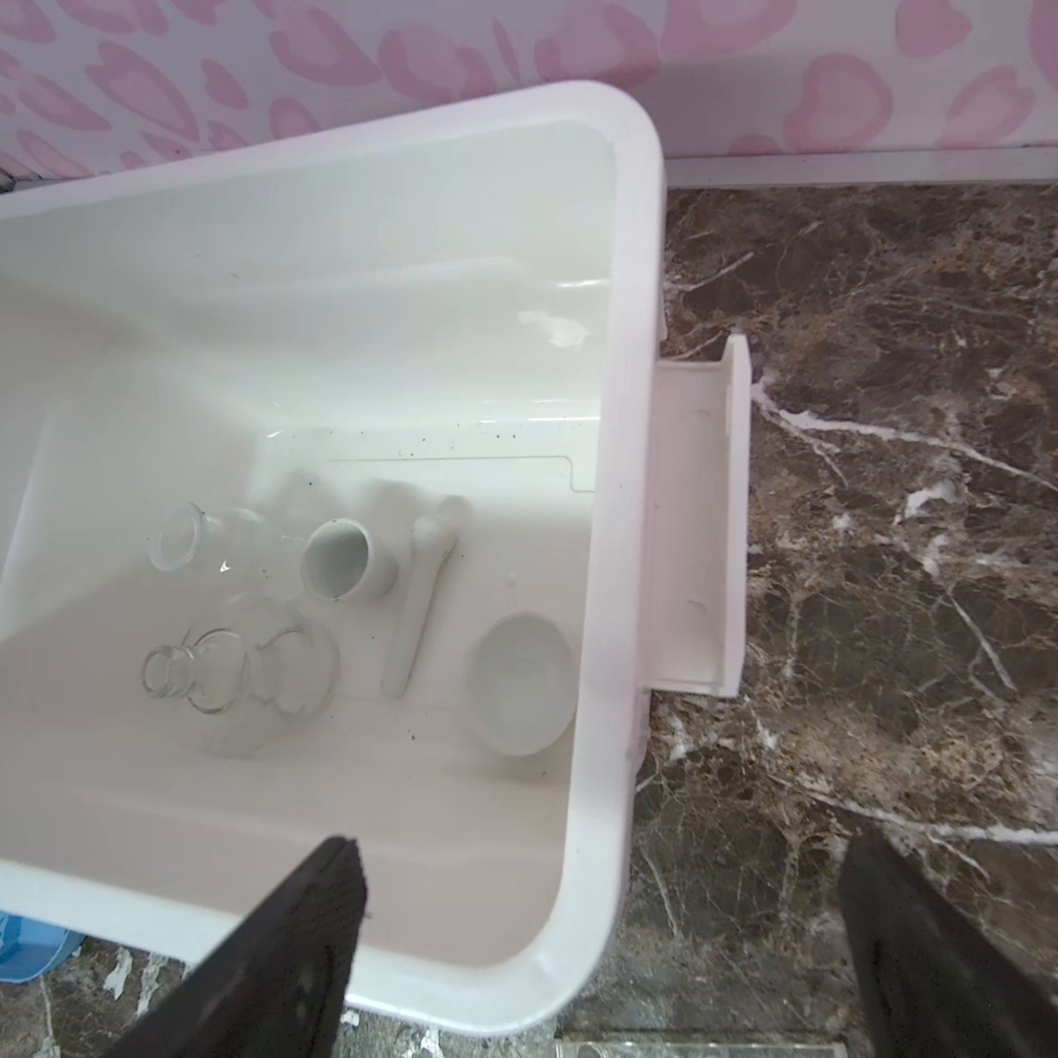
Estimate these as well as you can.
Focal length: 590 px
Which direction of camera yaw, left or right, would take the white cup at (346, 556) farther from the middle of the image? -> right
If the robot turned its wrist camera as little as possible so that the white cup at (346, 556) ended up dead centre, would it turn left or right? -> left
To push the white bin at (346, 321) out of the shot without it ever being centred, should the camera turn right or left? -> right
